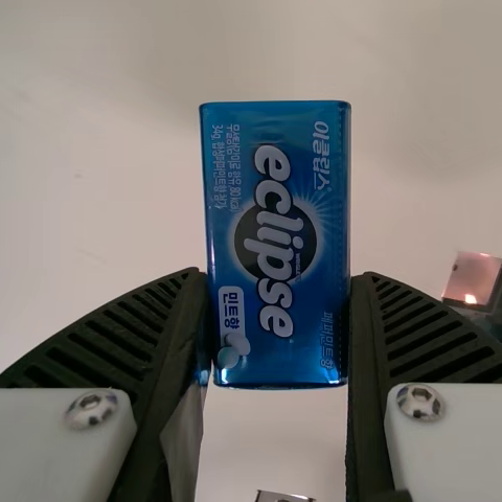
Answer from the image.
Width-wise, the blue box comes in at 0.038 meters.
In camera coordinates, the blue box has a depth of 0.104 meters.
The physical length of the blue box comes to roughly 0.076 meters.
